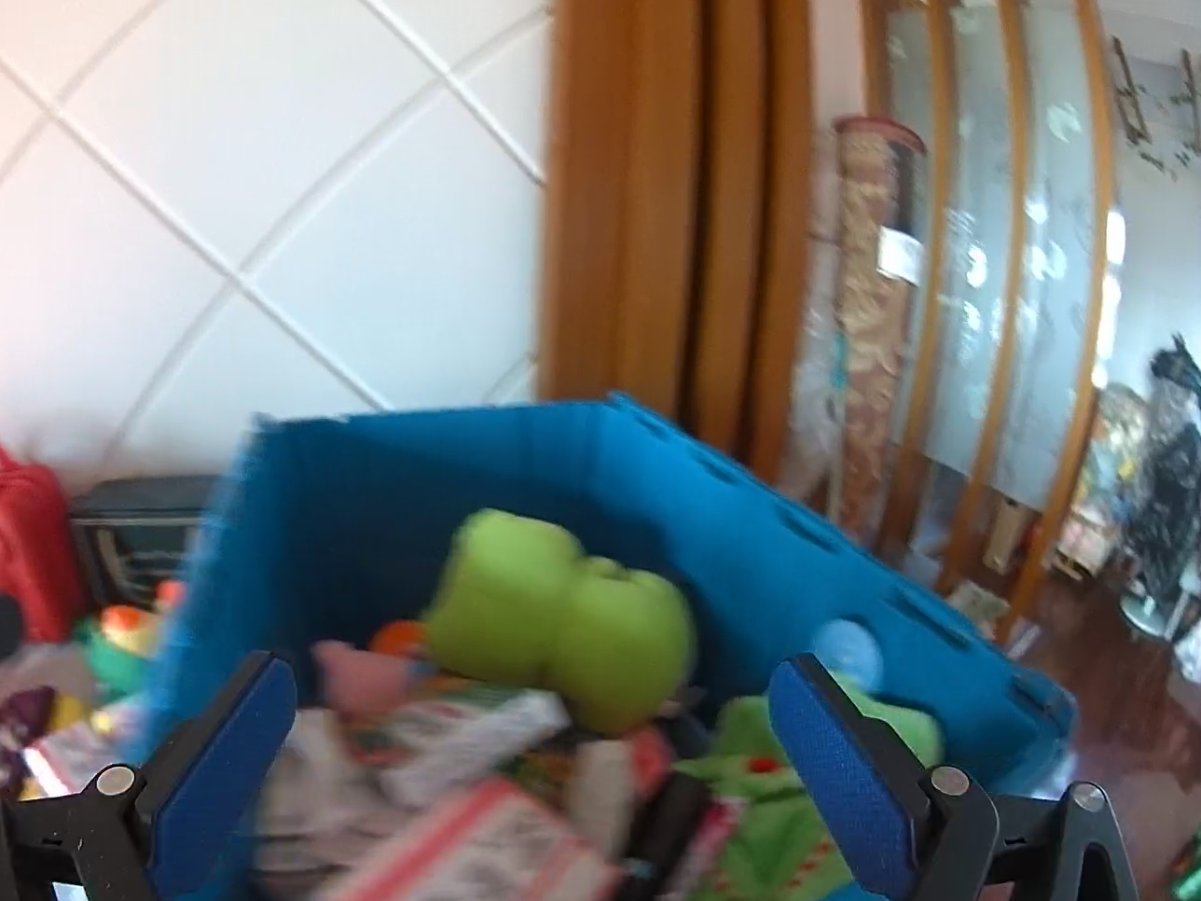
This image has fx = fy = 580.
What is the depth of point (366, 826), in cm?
21.7
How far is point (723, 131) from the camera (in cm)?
70.4
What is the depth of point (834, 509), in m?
1.07
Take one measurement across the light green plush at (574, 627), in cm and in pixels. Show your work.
Physical size ≈ 19.5 cm
Edge pixels: (442, 573), (687, 674)
Size in pixels = √((687 − 442)² + (674 − 573)²) = 265 px
